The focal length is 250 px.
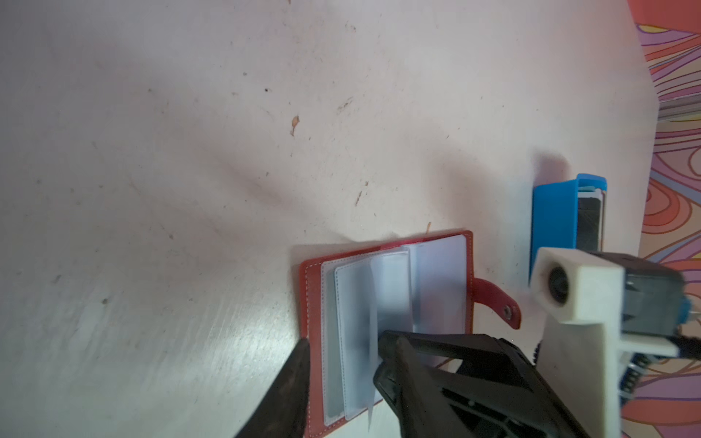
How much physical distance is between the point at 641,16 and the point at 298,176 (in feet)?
2.46

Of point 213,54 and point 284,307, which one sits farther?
point 284,307

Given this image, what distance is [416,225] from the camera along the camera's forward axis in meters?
0.19

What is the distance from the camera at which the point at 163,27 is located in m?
0.10

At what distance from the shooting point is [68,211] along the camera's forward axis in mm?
92

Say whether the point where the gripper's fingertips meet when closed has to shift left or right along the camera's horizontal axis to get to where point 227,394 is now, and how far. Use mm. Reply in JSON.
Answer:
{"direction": "left", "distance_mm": 63}

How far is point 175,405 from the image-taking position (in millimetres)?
113

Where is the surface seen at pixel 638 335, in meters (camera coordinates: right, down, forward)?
(0.132, 0.052, 0.113)

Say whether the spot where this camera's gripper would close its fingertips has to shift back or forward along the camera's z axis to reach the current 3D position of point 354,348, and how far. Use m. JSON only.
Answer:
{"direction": "forward", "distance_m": 0.062}

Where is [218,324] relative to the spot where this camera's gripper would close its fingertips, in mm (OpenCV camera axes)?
(-66, -1, 27)

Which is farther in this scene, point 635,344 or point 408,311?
point 408,311

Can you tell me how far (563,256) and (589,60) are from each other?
384 millimetres

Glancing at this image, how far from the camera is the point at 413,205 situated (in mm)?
183

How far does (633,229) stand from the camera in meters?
0.51

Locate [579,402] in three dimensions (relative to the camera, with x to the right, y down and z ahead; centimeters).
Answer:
(11.7, 9.0, 12.5)

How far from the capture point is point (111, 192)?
98 mm

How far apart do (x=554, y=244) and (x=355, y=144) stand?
0.801ft

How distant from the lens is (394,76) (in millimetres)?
168

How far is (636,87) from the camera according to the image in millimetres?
476

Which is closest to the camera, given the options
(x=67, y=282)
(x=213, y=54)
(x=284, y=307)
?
(x=67, y=282)

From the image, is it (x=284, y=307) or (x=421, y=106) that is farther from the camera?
(x=421, y=106)

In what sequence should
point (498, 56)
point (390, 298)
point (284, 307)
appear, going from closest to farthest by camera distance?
point (284, 307) → point (390, 298) → point (498, 56)

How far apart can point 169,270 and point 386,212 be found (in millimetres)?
125

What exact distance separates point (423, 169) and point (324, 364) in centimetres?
14.2

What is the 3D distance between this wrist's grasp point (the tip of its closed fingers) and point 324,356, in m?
0.06

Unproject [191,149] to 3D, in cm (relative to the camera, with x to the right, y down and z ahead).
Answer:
(-7.3, -2.8, 11.1)

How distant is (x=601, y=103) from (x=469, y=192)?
0.36m
